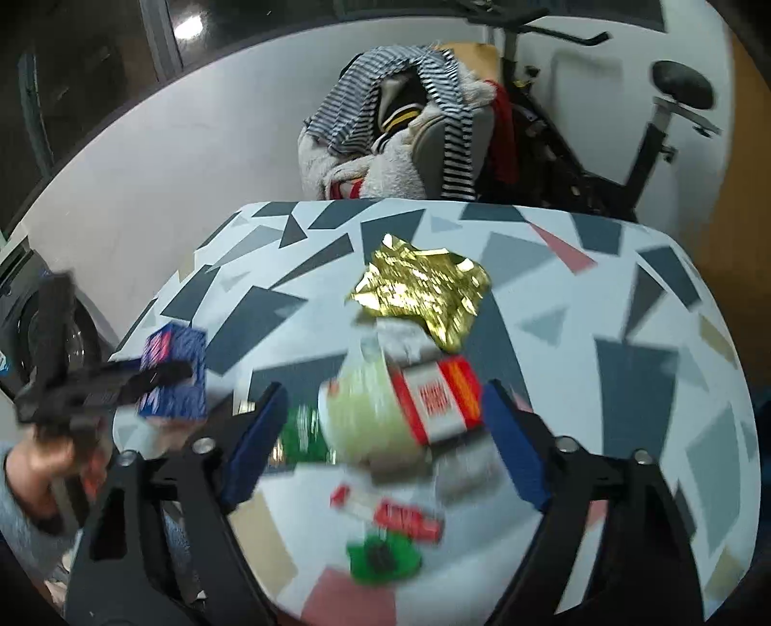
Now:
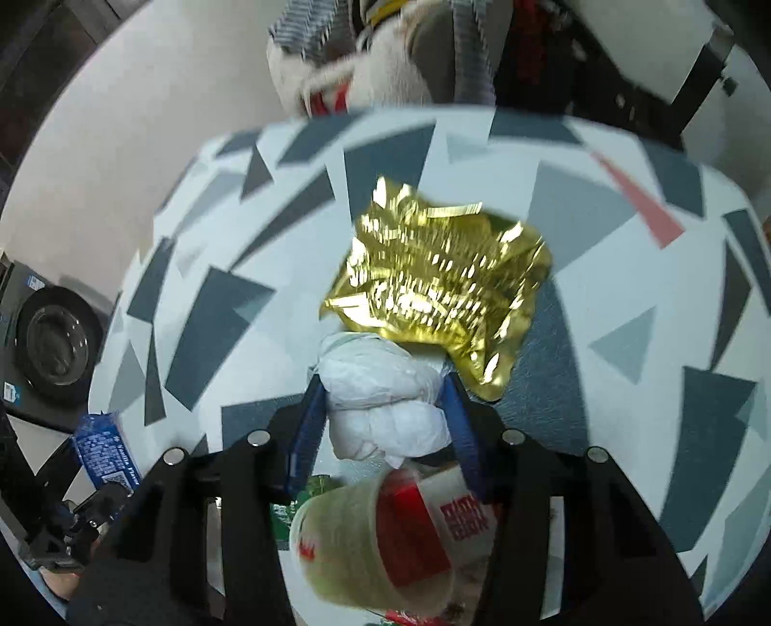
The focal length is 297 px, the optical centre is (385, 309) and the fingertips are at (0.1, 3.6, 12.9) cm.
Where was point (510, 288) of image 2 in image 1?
[462, 294]
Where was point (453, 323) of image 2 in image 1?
[427, 310]
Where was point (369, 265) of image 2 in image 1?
[378, 277]
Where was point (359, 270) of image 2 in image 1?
[372, 279]
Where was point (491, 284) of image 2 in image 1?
[451, 291]
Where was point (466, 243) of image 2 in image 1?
[436, 269]
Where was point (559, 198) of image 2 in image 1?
[502, 250]
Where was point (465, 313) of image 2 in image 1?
[434, 305]
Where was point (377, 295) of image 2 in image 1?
[382, 293]
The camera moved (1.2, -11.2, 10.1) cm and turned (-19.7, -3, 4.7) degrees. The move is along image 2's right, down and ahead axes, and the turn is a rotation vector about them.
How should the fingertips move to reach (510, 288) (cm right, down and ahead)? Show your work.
Match in image 1: (462, 294)
Lens distortion: small
Without the rotation = (462, 294) rotated by (19.7, 3, -4.7) degrees = (480, 176)
Shift in y = 176 - 288 = -112 px
Pixels from centre = 176 - 309 = -133 px
Depth = (focal length * move down - pixels from centre * move ahead) / shift = (297 * (-11.2) - (-133) * 10.1) / (-112) = (-3326.4 - (-1343.3)) / (-112) = -1983.1 / (-112) = 17.7 cm
Right of the camera ~ 8.0 cm
Down from the camera ~ -1.3 cm
Offset = (right, down, depth) - fingertips = (8.0, -1.3, 17.7) - (0.1, 3.6, 12.9) = (7.9, -4.9, 4.8) cm
Is that point where the fingertips would close? no
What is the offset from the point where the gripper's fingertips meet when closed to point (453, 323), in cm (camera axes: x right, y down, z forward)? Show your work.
Match in image 1: (427, 310)
Lens distortion: small
Without the rotation = (427, 310) rotated by (19.7, 3, -4.7) degrees = (442, 199)
Shift in y = 199 - 323 = -124 px
Pixels from centre = 199 - 309 = -110 px
Depth = (focal length * move down - pixels from centre * move ahead) / shift = (297 * (-11.2) - (-110) * 10.1) / (-124) = (-3326.4 - (-1111)) / (-124) = -2215.4 / (-124) = 17.9 cm
Right of the camera = (x - centre x) * depth / focal length = (453 - 385) * 17.9 / 297 = 4.1 cm
Down from the camera = (y - centre y) * depth / focal length = (323 - 309) * 17.9 / 297 = 0.8 cm
Offset = (right, down, depth) - fingertips = (4.1, 0.8, 17.9) - (0.1, 3.6, 12.9) = (4.0, -2.8, 5.0) cm
Is that point where the fingertips would close? no
